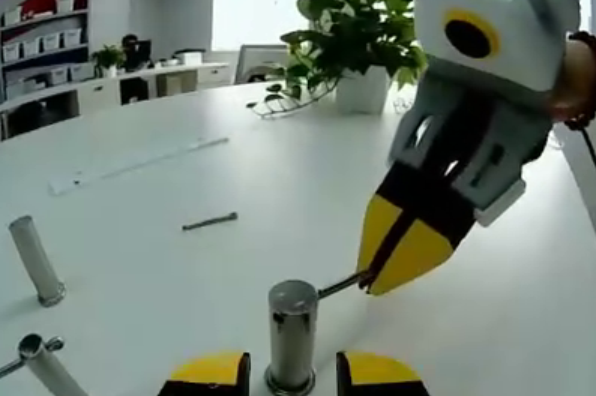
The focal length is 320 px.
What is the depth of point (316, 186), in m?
0.36
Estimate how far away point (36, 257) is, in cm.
16.4
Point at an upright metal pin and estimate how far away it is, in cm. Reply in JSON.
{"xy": [290, 332], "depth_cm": 12.0}
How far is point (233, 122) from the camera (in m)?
0.63
